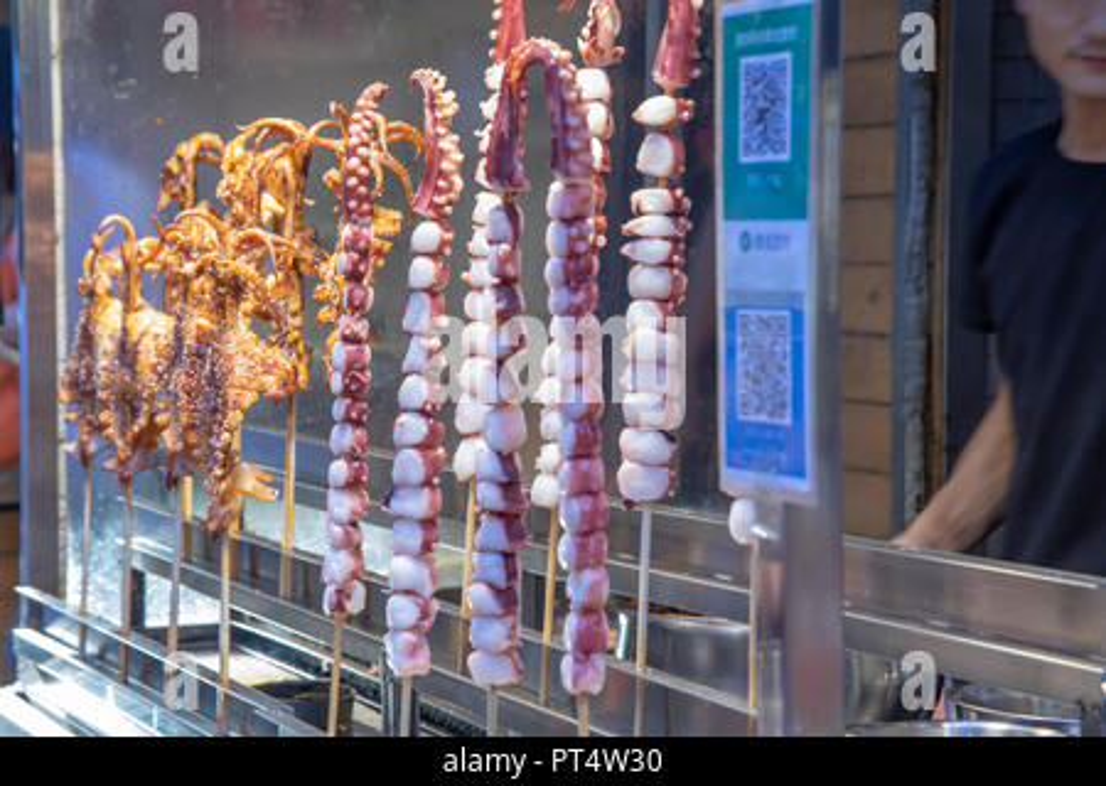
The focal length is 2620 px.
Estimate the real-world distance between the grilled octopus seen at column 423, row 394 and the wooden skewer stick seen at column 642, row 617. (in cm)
Straight line: 14.9 centimetres.
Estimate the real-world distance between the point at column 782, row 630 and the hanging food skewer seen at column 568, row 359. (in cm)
Straight line: 19.1 centimetres.
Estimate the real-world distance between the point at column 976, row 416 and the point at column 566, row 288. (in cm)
Straight line: 22.9 centimetres.
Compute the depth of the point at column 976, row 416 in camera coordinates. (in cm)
Depth: 124.5 centimetres.
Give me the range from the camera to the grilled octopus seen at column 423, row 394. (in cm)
124.4 centimetres from the camera.
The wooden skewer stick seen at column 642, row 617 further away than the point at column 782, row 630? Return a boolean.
True
